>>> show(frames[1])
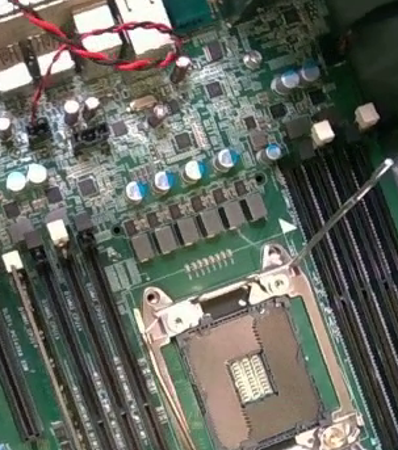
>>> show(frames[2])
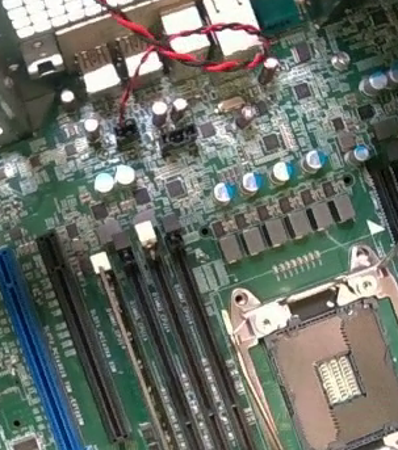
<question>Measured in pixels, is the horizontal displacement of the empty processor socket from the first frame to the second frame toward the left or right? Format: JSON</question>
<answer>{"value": "right"}</answer>
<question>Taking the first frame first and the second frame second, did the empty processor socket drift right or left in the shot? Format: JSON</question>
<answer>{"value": "right"}</answer>
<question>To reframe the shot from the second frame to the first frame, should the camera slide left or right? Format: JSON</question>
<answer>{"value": "right"}</answer>
